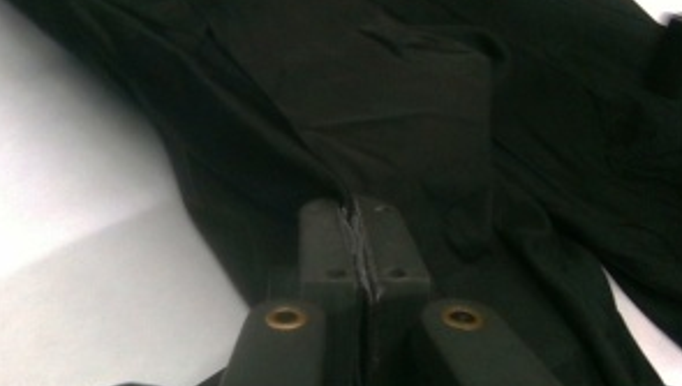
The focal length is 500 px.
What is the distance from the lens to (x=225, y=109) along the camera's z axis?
13.7 centimetres

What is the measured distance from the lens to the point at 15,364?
105 mm

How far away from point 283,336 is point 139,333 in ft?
0.229

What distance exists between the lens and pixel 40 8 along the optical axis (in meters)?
0.139

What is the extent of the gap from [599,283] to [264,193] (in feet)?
0.416

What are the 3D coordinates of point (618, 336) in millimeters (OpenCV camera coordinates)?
(93, 49, 176)

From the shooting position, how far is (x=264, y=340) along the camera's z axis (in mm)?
65

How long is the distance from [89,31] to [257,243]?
0.252ft

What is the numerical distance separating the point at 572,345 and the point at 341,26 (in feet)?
0.457

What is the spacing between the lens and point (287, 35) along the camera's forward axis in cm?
18.7

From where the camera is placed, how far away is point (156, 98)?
0.141m

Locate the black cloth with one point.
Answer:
(408, 105)

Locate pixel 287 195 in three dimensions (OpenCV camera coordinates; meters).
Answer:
(-0.014, 0.001, 0.131)

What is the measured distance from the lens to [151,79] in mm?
140

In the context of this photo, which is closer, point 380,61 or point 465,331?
point 465,331

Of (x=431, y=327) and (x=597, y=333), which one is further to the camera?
(x=597, y=333)

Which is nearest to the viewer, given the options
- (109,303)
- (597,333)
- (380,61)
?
(109,303)

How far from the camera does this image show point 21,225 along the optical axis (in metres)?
0.120
